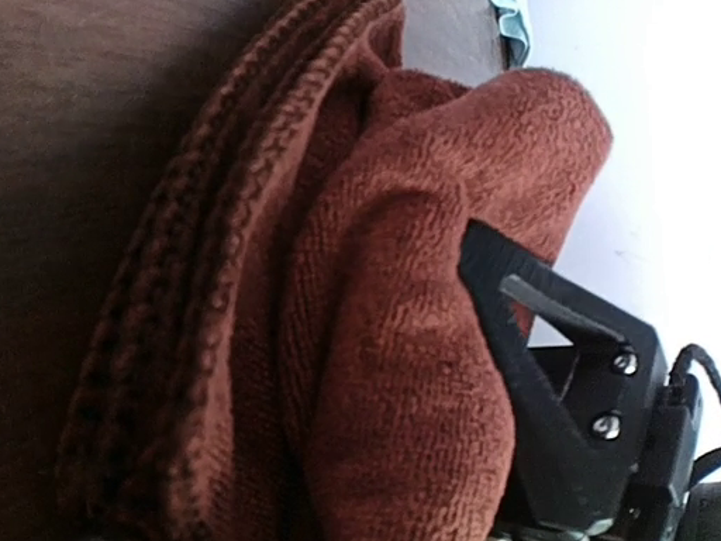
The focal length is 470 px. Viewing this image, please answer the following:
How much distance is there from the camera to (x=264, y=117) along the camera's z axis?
78 millimetres

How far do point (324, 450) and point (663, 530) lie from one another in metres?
0.093

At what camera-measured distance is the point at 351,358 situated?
0.072 meters

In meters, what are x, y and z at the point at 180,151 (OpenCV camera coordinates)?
(-0.029, -0.020, 0.072)

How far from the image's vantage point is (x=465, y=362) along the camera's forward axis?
0.230 ft

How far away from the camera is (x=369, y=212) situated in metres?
0.083

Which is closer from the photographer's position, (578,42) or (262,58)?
(262,58)

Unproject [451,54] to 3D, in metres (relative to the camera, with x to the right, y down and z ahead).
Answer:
(0.051, -0.125, 0.250)

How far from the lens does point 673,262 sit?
53.3 cm

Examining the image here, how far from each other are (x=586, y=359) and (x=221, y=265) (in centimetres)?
10.5

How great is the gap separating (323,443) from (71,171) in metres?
0.055

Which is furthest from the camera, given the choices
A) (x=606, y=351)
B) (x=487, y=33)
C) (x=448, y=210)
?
(x=487, y=33)

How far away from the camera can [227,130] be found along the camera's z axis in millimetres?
76

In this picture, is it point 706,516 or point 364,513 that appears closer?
point 364,513

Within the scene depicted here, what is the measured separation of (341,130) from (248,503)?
78 mm

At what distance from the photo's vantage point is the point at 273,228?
82 millimetres

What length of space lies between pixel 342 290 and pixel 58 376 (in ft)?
0.153

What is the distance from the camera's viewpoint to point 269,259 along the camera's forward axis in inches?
3.22

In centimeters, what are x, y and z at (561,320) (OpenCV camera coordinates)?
(5.3, 1.3, 11.7)

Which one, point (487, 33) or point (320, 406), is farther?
point (487, 33)

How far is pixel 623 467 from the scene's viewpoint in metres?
0.096

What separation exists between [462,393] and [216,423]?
3.6 cm

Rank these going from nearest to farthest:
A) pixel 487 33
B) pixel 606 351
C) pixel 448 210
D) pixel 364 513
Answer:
pixel 364 513, pixel 448 210, pixel 606 351, pixel 487 33
